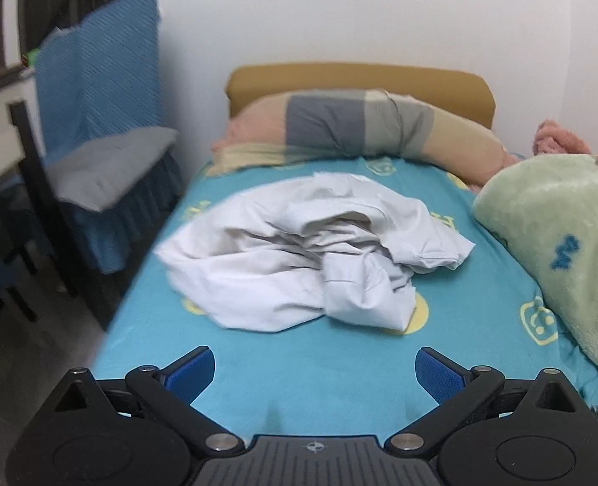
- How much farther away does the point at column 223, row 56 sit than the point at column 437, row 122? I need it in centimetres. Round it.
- 34 cm
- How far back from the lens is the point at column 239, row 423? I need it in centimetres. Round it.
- 25 cm
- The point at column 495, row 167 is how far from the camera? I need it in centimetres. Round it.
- 57 cm
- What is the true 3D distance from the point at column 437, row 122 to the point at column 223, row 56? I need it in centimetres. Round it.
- 76 cm
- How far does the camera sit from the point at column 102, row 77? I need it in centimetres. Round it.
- 83 cm
